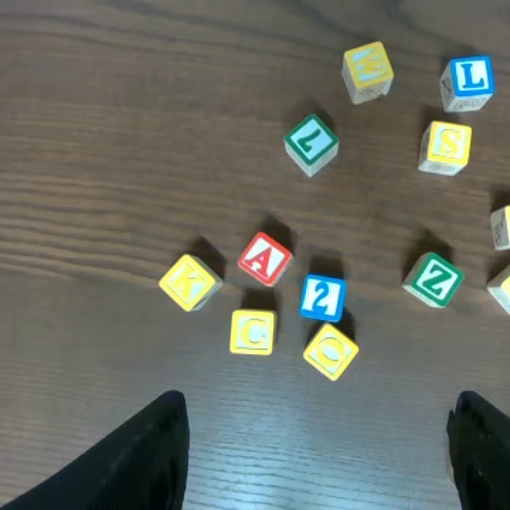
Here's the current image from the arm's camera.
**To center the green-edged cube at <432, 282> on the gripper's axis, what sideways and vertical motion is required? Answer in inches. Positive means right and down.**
3.3, 3.5

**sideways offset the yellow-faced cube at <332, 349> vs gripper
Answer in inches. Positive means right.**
0.5

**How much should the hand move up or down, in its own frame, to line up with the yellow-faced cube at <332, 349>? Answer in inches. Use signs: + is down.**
5.1

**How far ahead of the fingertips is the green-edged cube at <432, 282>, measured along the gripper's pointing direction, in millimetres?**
215

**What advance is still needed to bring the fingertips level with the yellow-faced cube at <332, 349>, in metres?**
0.191

